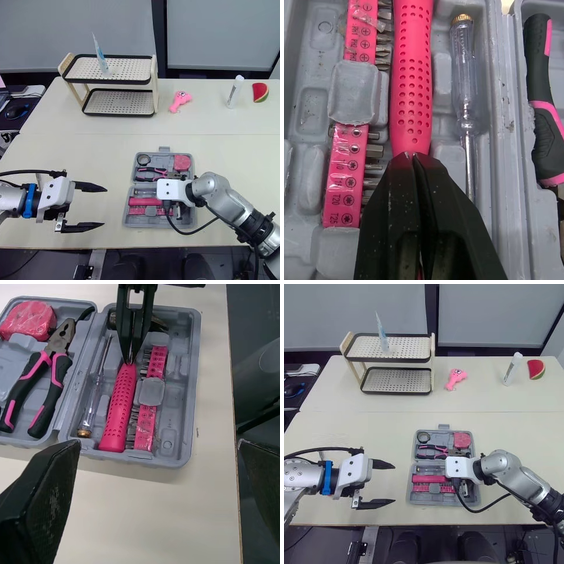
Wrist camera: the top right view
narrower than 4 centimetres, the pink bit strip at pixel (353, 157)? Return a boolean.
true
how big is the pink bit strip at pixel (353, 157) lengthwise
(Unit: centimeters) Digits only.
4.5
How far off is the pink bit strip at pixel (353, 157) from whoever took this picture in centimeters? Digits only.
10.3
